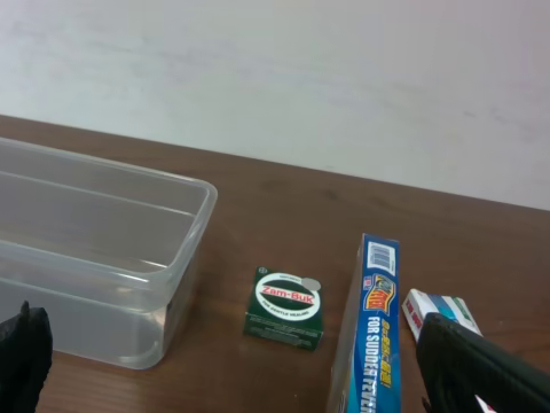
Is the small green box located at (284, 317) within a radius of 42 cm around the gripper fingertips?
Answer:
yes
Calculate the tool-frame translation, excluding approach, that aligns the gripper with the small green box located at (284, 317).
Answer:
4.0 cm to the right and 13.3 cm down
